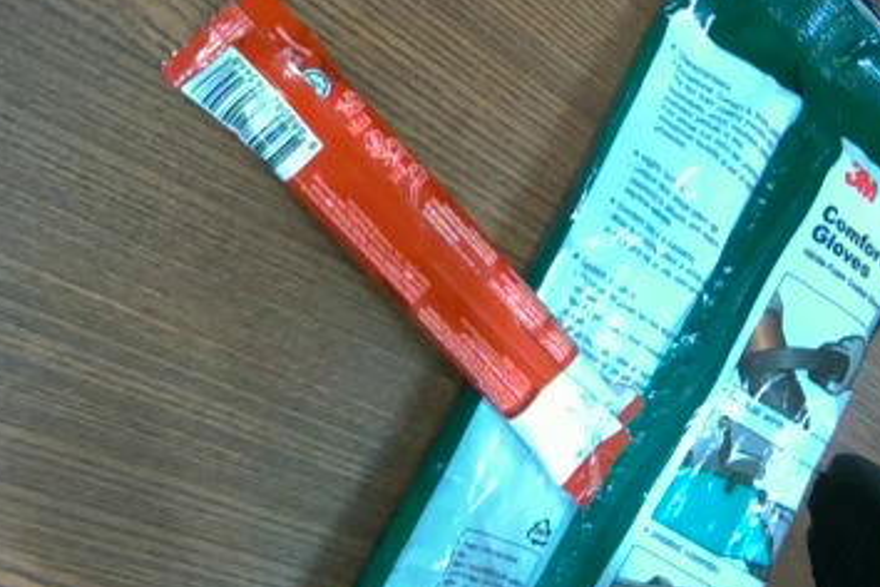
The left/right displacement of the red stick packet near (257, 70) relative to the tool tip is 34 mm left.
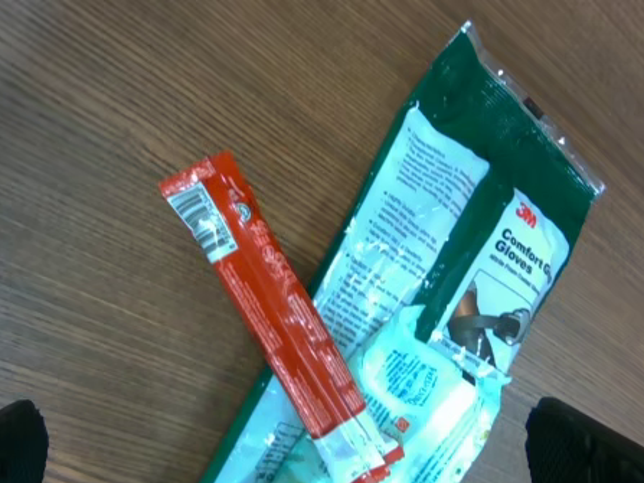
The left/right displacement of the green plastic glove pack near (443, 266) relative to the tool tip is 76 mm right.
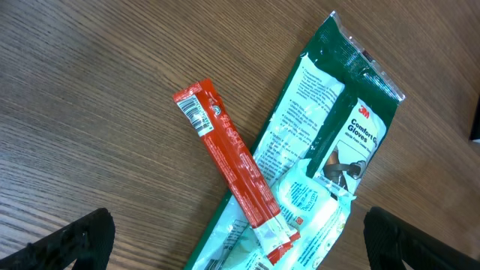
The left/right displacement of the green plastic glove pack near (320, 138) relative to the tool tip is 76 mm right.
